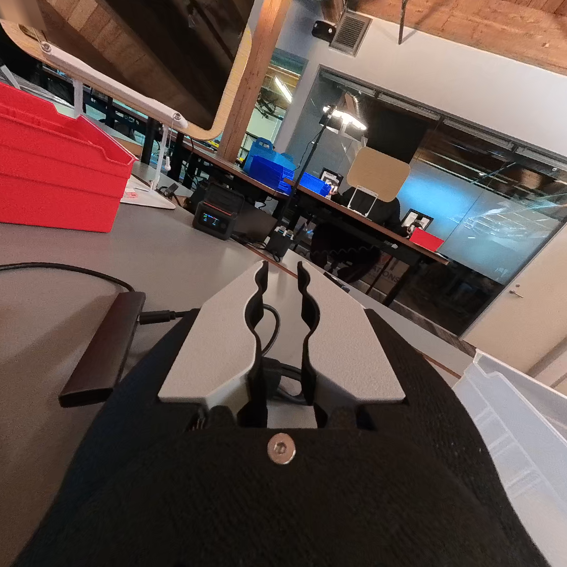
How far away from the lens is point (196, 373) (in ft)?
0.231

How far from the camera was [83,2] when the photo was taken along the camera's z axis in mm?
369

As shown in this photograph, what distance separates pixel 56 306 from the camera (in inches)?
7.24

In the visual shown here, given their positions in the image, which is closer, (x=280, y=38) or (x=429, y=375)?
(x=429, y=375)

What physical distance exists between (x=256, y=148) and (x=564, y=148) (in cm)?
349.3

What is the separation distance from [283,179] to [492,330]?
3652 mm

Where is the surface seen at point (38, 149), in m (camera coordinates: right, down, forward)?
(-0.223, -0.122, 0.217)

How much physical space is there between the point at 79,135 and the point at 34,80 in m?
2.743

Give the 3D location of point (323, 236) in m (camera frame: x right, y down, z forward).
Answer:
(0.313, -0.366, 1.849)

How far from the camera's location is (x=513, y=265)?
10.296 ft

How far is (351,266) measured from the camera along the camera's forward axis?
2027mm

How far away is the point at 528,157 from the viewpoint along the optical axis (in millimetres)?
2877

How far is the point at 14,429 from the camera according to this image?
116 mm

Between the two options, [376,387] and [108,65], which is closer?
[376,387]

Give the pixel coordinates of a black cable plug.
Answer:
(156, 316)

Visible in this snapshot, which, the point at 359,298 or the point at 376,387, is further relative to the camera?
the point at 359,298

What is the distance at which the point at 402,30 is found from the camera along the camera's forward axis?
2.779 m

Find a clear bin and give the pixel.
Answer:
(521,429)

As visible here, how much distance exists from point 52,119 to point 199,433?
1.668 feet

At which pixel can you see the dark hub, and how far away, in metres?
(104, 346), 0.141 metres

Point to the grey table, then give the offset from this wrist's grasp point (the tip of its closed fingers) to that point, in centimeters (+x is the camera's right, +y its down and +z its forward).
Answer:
(172, 255), offset (-15.6, -2.6, 18.2)
